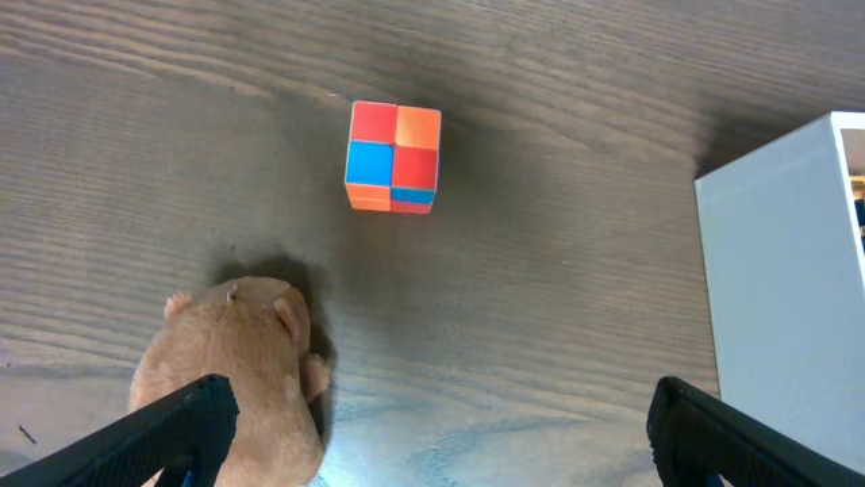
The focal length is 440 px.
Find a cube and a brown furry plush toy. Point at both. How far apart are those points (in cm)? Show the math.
Cube: pixel (395, 134), depth: about 24.2 cm
Brown furry plush toy: pixel (235, 332), depth: about 19.1 cm
Offset across the image: about 11.8 cm
Depth offset = 24.2 - 19.1 = 5.1 cm
Total distance = sqrt(offset across the image^2 + depth offset^2) = sqrt(11.8^2 + 5.1^2) = 12.9 cm
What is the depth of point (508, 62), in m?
0.317
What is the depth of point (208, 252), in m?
0.268
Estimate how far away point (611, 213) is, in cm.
30.4
